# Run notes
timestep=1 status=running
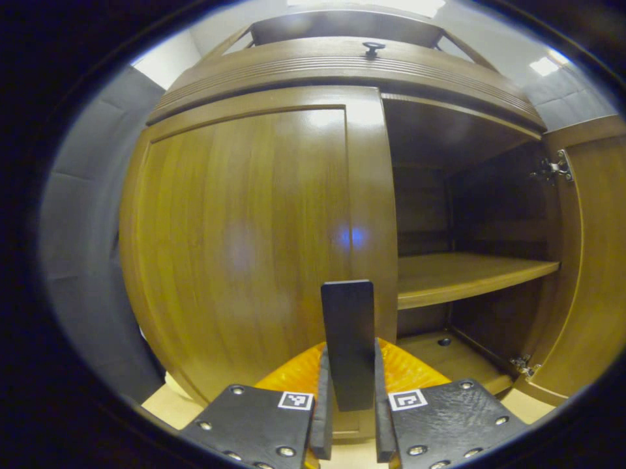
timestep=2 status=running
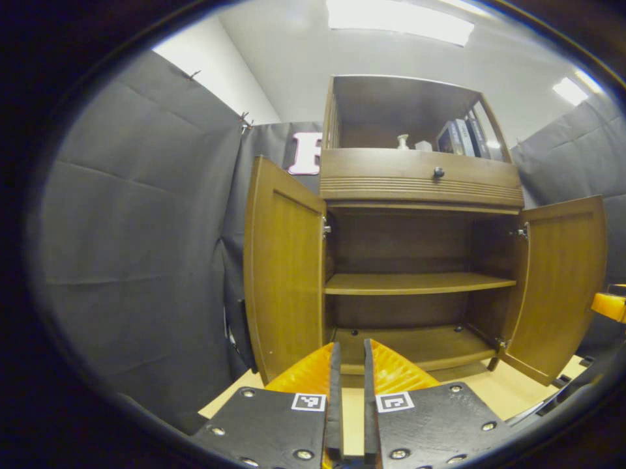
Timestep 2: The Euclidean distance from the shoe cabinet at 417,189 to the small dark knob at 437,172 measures 7.5 cm.
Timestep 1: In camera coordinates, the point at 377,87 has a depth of 15.2 cm.
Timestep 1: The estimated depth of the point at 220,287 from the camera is 15.8 cm.
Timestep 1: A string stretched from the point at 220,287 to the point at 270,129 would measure 15.4 cm.
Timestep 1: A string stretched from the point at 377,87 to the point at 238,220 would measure 19.1 cm.
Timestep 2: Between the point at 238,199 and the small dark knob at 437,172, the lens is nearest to the small dark knob at 437,172.
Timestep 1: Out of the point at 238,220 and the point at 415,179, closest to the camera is the point at 238,220.
